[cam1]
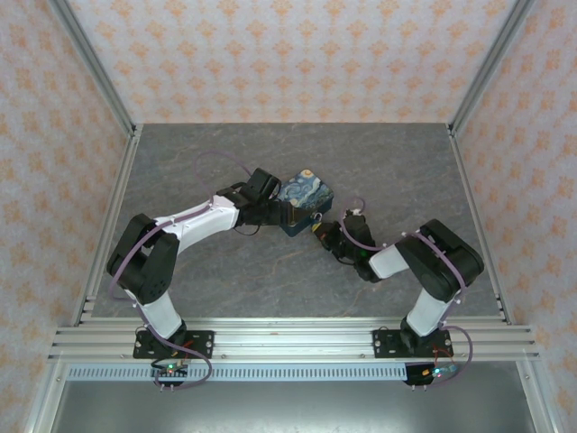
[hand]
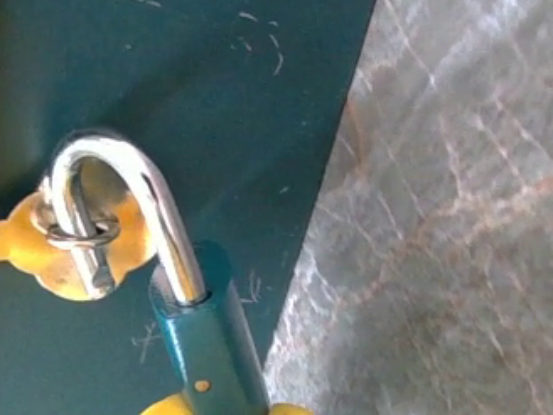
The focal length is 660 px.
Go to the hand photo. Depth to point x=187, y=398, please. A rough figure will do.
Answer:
3 inches.
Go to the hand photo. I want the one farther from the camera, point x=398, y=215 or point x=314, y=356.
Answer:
Point x=314, y=356.
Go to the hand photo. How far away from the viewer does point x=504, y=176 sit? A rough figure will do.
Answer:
3 inches.
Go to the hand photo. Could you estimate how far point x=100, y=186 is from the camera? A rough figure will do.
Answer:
4 inches.
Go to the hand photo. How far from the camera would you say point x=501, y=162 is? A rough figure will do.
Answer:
3 inches.
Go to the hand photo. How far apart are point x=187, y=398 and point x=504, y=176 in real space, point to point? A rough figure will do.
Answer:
2 inches.
